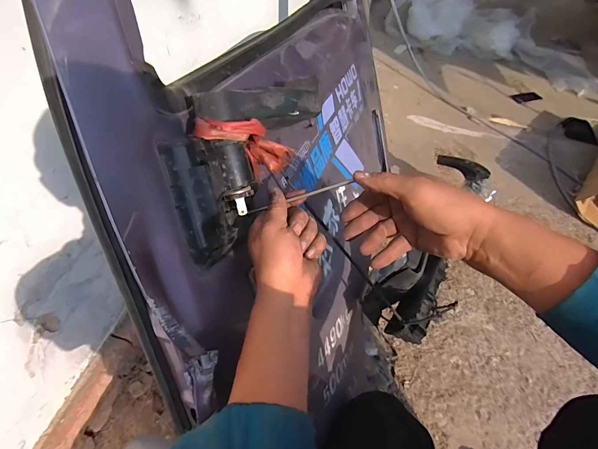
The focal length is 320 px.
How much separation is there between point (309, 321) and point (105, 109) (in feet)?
0.919

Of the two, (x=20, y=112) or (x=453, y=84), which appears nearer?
(x=20, y=112)

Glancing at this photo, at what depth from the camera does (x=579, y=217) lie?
4.202 ft

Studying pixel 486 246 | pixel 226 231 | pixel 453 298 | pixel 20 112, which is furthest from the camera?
pixel 453 298

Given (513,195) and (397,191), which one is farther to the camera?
(513,195)

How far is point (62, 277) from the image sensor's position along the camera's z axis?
0.586 meters

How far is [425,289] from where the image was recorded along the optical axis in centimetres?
65.9

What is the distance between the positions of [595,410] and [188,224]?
596mm

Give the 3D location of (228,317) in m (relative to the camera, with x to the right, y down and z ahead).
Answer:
(-0.086, 0.114, 0.388)

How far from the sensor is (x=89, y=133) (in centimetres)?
26.3

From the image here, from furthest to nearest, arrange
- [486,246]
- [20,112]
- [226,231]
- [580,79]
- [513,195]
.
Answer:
[580,79] > [513,195] > [20,112] > [226,231] > [486,246]

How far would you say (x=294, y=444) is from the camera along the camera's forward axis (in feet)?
0.895

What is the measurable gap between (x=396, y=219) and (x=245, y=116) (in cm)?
21.5

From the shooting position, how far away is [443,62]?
1.986 m

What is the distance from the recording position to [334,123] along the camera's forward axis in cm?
76.1

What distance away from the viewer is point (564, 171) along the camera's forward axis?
4.782ft

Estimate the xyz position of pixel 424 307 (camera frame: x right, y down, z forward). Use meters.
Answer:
(0.245, 0.164, 0.639)

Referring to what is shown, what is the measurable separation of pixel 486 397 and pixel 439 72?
5.837 feet

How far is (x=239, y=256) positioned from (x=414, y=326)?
0.358m

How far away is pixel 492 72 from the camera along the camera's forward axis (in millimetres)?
2094

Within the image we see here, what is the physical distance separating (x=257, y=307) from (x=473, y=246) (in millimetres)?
229

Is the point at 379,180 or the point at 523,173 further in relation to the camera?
the point at 523,173

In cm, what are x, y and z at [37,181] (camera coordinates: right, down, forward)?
(-41.9, -6.8, 51.0)
